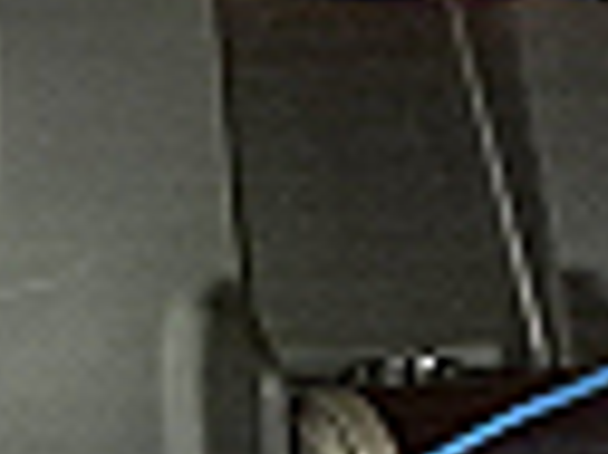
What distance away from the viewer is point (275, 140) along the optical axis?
19.16 inches

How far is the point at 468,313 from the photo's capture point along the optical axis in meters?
0.511

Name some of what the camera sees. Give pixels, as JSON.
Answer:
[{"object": "thin blue cable", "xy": [535, 410]}]

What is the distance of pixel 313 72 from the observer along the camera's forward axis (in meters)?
0.507

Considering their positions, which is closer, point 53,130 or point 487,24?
point 53,130

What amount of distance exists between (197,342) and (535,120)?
252 mm

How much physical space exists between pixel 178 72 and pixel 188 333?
0.131m

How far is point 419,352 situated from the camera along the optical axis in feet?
1.613

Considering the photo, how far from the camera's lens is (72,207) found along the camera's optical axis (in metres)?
0.407

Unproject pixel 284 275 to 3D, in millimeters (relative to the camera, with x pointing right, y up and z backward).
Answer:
(-11, -26, -471)

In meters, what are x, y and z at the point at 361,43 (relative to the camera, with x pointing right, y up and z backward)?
(0.033, 0.109, -0.528)

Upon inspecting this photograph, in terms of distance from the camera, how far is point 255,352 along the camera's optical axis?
0.415 metres

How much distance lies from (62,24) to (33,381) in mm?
174

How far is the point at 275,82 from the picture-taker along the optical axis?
1.627 feet

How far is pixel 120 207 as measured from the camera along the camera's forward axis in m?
0.414

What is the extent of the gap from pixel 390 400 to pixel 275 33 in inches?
9.22

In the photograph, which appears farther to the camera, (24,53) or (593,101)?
(593,101)
